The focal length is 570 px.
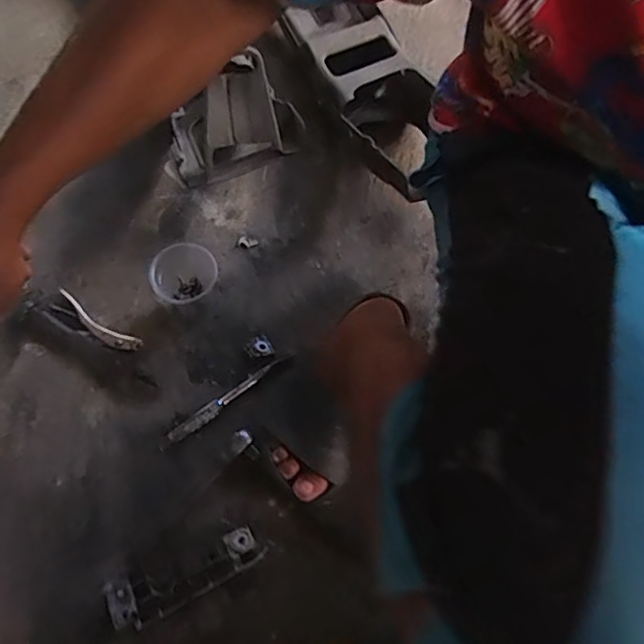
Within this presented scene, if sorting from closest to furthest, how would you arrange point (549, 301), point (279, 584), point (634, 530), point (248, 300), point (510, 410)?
point (634, 530), point (510, 410), point (549, 301), point (279, 584), point (248, 300)

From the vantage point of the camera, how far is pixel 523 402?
26.6 centimetres

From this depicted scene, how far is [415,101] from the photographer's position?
2.855 feet

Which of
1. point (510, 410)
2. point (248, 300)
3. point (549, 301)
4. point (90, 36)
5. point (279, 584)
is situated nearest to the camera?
point (510, 410)

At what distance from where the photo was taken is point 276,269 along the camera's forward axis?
0.781 meters

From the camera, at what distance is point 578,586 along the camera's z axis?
212 millimetres

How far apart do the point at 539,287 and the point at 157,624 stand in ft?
1.746

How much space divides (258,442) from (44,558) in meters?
0.278

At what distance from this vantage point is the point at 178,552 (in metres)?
0.627

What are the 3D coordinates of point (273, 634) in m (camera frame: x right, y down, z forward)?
(-0.051, 0.333, 0.594)

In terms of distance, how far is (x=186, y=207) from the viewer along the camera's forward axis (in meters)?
0.816

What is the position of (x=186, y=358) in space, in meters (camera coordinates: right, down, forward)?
(-0.173, 0.046, 0.720)

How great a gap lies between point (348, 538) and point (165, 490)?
0.218 meters

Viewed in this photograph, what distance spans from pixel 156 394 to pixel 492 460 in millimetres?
527

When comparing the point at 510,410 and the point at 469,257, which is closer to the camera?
the point at 510,410

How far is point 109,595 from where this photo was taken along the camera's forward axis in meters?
0.608

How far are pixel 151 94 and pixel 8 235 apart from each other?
151 millimetres

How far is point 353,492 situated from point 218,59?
18.72 inches

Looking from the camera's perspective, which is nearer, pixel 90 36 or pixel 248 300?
pixel 90 36

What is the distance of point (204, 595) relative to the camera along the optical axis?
23.90 inches

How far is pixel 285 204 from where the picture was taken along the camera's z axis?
32.33 inches

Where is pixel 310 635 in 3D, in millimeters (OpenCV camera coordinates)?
(-12, 332, 591)

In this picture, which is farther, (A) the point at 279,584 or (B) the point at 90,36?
(A) the point at 279,584
